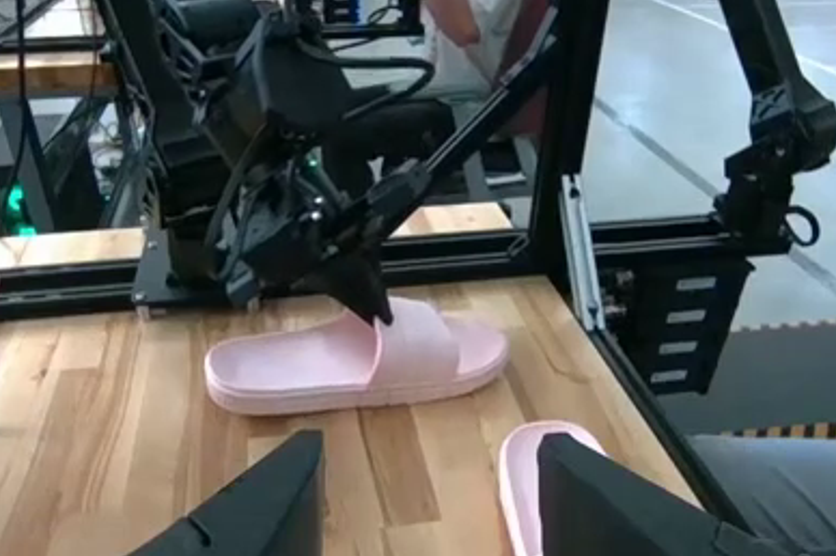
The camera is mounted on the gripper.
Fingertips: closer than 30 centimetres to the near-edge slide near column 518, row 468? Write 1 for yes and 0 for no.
0

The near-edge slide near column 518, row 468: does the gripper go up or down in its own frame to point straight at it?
down

